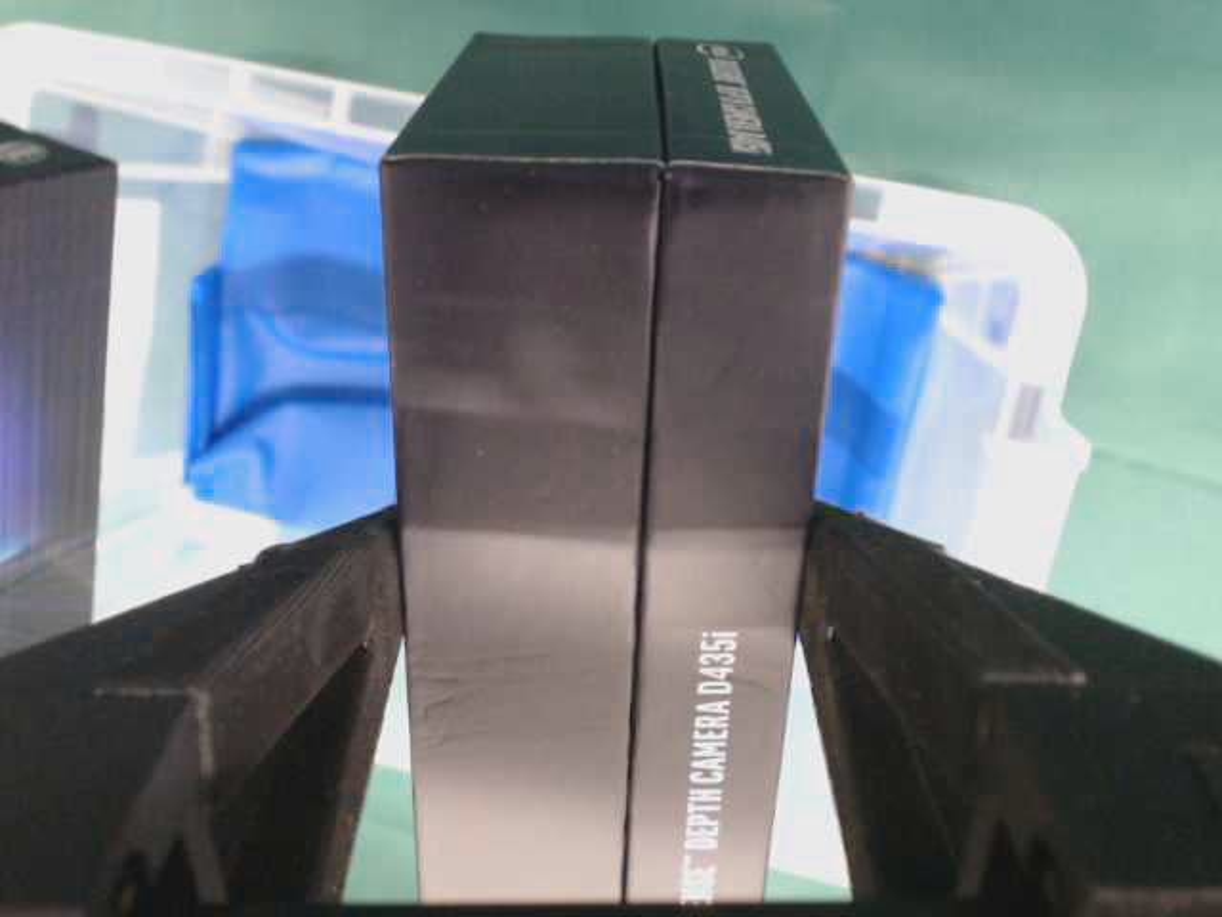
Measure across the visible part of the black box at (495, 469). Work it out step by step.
Actual size ≈ 2.7 cm
Edge pixels: (398, 469), (642, 469)
Apparent size = 642 - 398 = 244 px
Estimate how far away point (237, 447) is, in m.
0.539
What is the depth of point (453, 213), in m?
0.120
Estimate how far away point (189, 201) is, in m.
0.504
